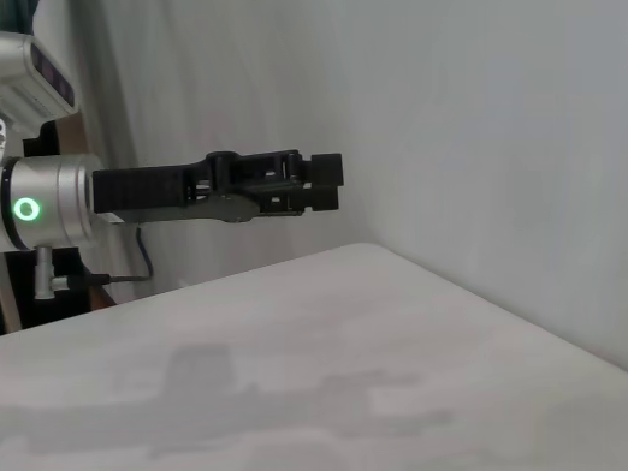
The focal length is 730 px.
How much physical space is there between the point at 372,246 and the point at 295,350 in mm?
255

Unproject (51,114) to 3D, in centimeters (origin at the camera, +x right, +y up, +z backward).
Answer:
(-18.2, 8.4, -51.0)

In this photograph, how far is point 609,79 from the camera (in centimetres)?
54.5

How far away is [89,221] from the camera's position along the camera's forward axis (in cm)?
42.8

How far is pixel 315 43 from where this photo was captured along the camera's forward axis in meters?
0.899

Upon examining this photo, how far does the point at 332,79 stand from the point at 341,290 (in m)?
0.268

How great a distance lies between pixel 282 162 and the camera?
42.2 cm

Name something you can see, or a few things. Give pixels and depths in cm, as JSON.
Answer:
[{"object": "white tabletop", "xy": [324, 361], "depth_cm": 65.4}]

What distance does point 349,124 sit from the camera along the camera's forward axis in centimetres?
87.8

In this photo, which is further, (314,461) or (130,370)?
(130,370)

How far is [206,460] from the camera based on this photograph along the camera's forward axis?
53.8 centimetres

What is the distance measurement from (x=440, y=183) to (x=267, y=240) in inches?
18.84

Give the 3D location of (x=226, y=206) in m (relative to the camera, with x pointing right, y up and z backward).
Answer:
(-0.053, 0.018, -0.445)

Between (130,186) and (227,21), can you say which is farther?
(227,21)

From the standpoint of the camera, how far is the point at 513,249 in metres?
0.684

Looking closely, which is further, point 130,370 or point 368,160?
point 368,160

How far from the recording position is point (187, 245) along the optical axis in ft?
5.149

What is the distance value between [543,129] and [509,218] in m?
0.098
